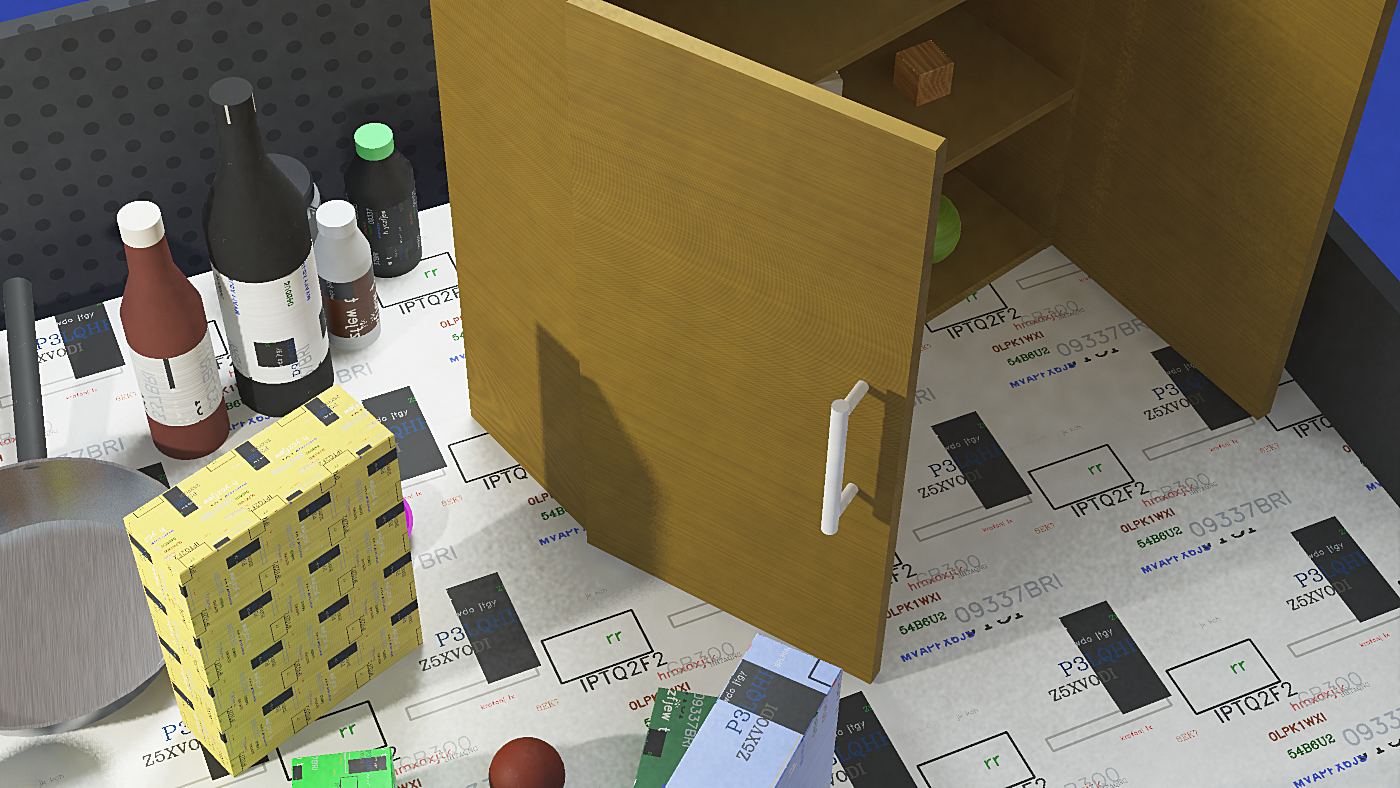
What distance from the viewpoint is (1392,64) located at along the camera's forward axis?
10.401 feet

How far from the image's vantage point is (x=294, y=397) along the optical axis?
1724 mm

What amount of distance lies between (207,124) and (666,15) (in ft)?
1.625

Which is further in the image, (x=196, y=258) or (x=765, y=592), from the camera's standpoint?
(x=196, y=258)

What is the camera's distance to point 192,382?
5.413ft

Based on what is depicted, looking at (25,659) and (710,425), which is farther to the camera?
(25,659)

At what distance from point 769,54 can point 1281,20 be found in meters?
0.353

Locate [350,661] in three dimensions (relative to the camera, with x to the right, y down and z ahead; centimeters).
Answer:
(-24.2, 18.6, 154.1)

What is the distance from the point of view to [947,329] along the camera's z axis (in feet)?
5.937

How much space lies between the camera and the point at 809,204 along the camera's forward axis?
1.278m

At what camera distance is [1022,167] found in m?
1.843

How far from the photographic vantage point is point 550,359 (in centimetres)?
156.3

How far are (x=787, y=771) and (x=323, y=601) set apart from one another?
0.409 meters

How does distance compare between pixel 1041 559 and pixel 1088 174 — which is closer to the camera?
pixel 1041 559

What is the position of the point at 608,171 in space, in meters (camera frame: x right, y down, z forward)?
(-0.056, -0.136, 1.356)

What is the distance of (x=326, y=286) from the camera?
173.5 centimetres

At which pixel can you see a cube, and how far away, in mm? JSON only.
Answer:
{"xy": [923, 73], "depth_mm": 1700}

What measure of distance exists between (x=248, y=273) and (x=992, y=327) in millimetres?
600
